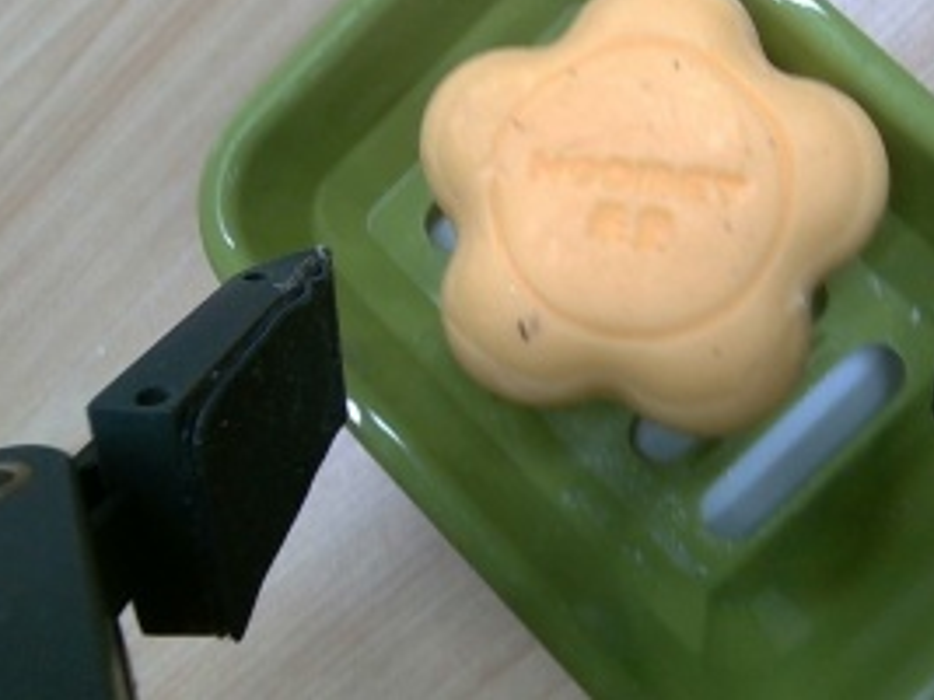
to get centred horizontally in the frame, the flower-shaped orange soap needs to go left.
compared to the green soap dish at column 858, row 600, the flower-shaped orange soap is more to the left in this shot.
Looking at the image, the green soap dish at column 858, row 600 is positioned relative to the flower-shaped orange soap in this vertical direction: down.
